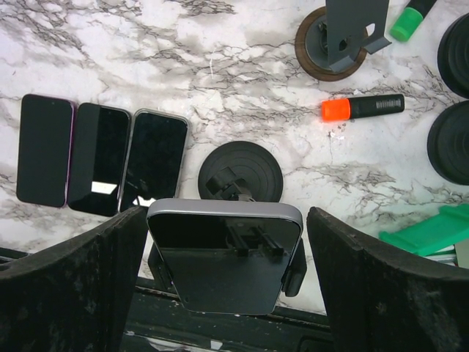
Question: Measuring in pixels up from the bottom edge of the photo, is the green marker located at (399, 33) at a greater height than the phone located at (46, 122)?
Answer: yes

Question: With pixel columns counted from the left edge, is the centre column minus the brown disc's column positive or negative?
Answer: negative

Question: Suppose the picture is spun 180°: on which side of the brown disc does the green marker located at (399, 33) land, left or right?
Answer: left

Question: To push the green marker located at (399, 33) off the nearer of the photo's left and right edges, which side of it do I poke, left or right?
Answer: left

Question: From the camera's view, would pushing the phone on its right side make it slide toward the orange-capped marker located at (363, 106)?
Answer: no

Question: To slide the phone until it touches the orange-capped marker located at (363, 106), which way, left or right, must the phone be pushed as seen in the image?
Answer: right

